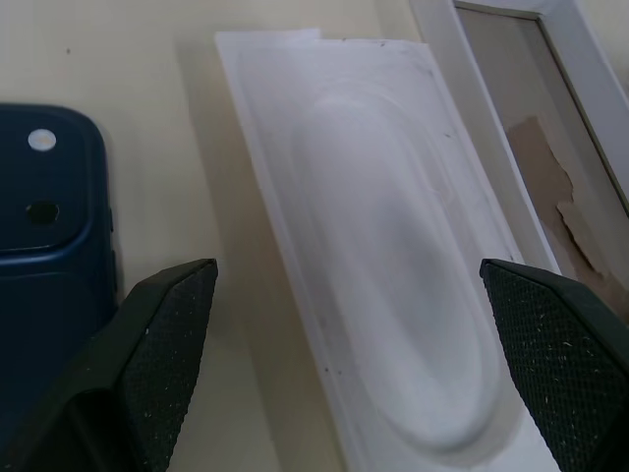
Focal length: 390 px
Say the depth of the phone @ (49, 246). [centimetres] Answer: 9.0 centimetres
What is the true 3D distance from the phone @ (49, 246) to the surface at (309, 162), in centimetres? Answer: 7.8 centimetres
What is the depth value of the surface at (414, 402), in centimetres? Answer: 11.5 centimetres
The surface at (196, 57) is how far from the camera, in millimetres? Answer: 131 millimetres
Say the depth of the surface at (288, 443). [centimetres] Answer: 9.7 centimetres
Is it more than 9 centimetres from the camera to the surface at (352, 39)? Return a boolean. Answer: True
